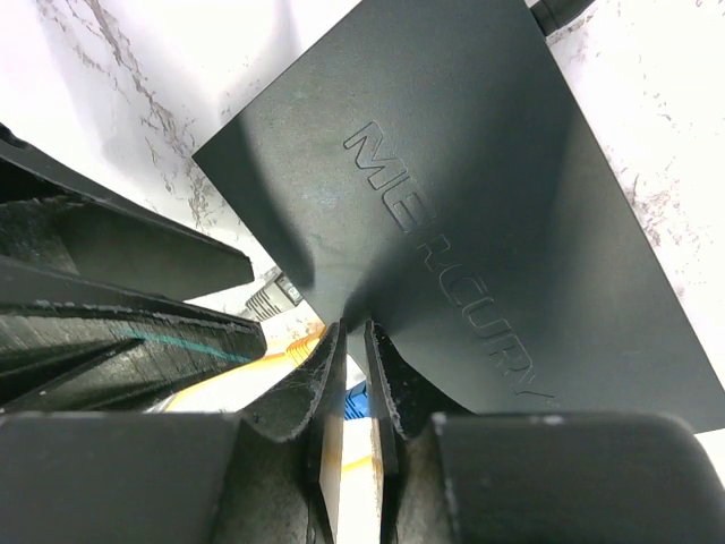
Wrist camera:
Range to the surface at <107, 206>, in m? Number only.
0.133

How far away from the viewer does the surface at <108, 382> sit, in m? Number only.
0.117

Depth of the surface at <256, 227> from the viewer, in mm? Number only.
143

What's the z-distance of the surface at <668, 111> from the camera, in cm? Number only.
12.0

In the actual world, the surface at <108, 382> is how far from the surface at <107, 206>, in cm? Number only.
5.3

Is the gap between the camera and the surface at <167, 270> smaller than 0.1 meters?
No

